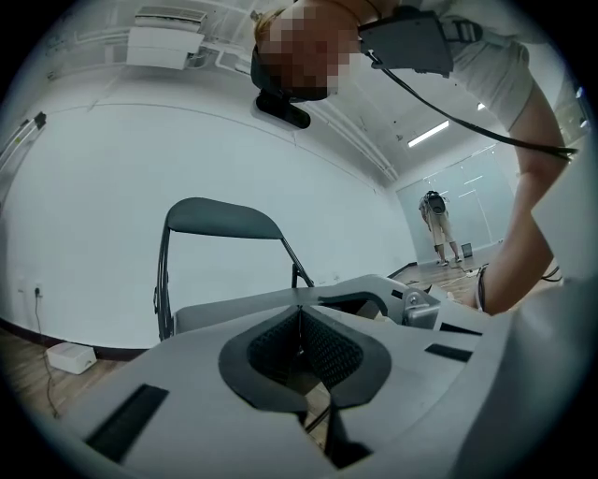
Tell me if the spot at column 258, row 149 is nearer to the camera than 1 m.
No.
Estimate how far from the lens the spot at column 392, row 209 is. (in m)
3.5 m.
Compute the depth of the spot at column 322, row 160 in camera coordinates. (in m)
1.9 m.
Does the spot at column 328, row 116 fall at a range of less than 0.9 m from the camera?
No.
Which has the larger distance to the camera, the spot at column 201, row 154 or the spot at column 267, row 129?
The spot at column 267, row 129.
